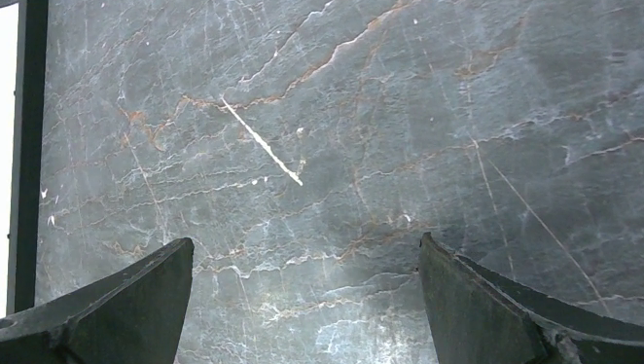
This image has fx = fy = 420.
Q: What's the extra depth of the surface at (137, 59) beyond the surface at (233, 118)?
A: 0.047 metres farther.
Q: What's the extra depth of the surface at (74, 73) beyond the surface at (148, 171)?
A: 0.053 metres farther.
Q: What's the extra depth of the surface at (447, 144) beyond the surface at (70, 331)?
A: 0.081 metres farther.
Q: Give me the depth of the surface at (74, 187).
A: 0.297 metres, roughly.
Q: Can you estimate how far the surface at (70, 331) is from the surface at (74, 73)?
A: I get 0.287 metres.
